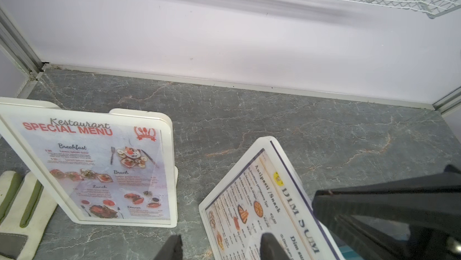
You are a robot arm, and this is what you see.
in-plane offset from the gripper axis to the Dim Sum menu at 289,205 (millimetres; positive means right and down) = 63, 35
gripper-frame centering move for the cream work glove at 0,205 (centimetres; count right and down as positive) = -35.2, 13.8
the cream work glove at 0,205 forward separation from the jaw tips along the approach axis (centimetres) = 16.3
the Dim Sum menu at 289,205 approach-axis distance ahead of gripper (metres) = 0.059
